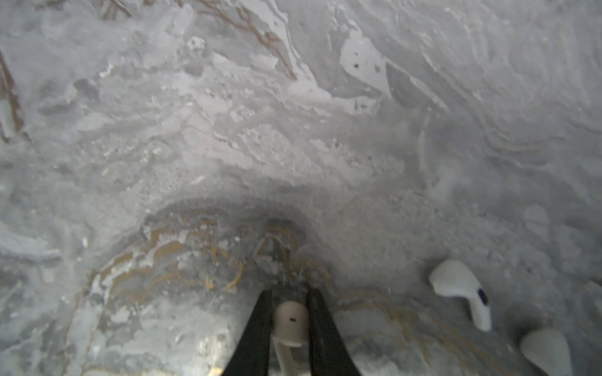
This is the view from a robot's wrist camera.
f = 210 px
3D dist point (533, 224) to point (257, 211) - 13.2 centimetres
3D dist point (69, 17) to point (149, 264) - 13.2 centimetres
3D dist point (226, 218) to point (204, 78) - 6.8 centimetres
